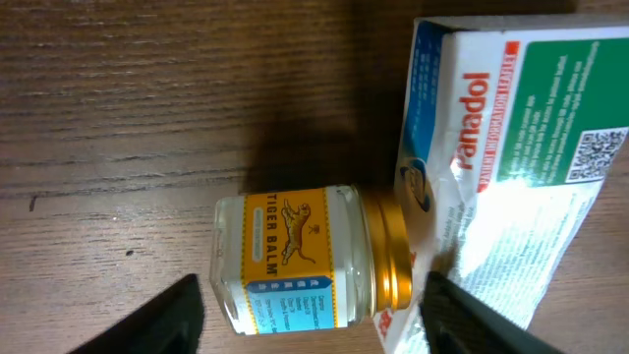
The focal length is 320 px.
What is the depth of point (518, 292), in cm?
9.8
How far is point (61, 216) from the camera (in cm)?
11.0
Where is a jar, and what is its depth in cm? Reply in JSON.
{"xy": [311, 265], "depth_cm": 8.0}
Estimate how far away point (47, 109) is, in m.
0.092
